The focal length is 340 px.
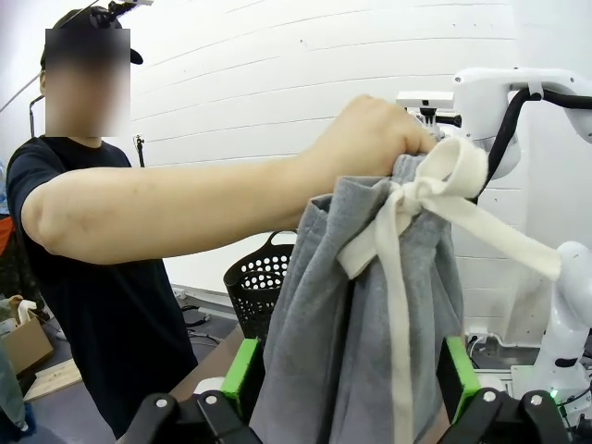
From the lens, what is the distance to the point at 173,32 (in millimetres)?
2001

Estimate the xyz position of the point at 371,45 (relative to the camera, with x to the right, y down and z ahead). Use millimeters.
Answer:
(418, -985, 1619)

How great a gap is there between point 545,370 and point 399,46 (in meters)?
1.64

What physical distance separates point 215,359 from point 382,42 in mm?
1700

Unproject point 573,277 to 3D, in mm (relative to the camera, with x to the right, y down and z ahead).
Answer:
(555, 102, 494)

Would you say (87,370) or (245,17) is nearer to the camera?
(87,370)

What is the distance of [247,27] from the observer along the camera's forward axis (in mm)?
1827

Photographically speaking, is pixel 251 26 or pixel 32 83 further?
pixel 32 83

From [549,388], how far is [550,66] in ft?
5.16

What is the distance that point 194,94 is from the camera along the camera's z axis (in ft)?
6.88

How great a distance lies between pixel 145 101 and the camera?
227.2cm

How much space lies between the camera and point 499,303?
1.71 meters

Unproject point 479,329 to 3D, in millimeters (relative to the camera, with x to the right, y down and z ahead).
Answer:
(1159, 653, 1813)

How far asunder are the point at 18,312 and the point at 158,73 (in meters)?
2.25

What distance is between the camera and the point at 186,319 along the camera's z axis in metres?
2.50

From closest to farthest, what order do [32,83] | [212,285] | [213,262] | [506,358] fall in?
[212,285], [213,262], [506,358], [32,83]

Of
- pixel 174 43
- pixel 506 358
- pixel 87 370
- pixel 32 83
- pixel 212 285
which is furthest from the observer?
pixel 32 83

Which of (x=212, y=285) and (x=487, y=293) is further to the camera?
(x=487, y=293)

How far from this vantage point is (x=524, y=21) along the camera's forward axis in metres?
1.20

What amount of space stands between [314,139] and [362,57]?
21.52 inches

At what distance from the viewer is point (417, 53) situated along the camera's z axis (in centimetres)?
153.5

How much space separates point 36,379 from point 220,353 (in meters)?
2.10

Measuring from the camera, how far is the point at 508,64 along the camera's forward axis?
4.406 ft
